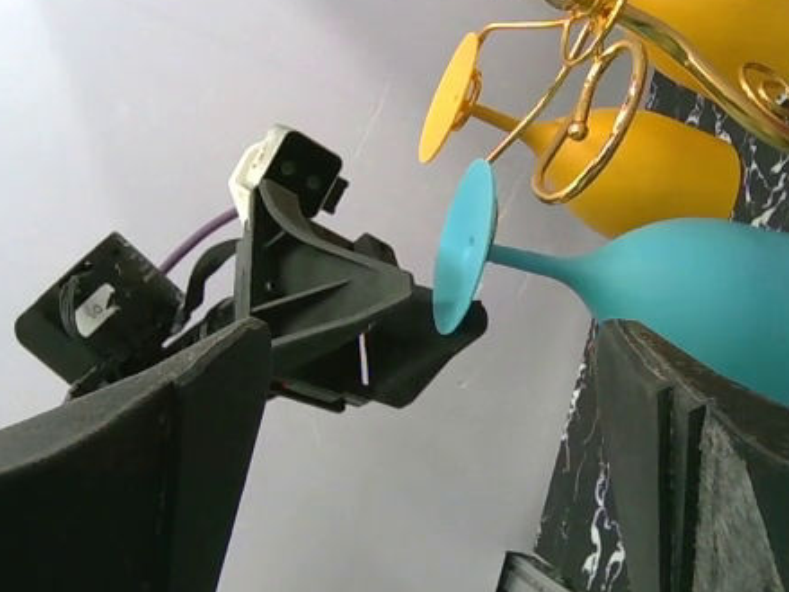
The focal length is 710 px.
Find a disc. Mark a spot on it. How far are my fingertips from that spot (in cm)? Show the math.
Where the fingertips would meet: pixel (431, 333), depth ≈ 14.9 cm
Disc: pixel (471, 220), depth ≈ 28.8 cm
Forward = object depth − fingertip depth = 28.8 − 14.9 = 13.9 cm
Right of the fingertips ≈ 0.9 cm
Down from the fingertips ≈ -3.0 cm
Total distance = √(forward² + right² + down²) = √(13.9² + 0.9² + (-3.0)²) = 14.2 cm
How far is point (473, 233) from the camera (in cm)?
28.3
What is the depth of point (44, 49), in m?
0.71
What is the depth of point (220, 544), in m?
0.12
